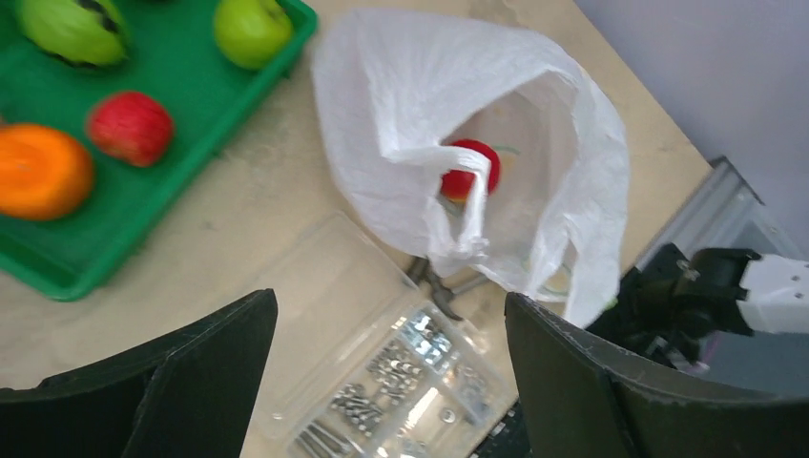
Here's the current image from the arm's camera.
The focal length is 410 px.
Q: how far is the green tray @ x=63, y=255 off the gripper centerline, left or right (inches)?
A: left by 12.6 in
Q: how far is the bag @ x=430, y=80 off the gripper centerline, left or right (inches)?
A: right by 0.9 in
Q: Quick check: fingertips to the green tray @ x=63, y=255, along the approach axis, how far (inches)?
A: ~6.3 in
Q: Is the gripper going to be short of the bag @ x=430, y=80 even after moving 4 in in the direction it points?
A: yes
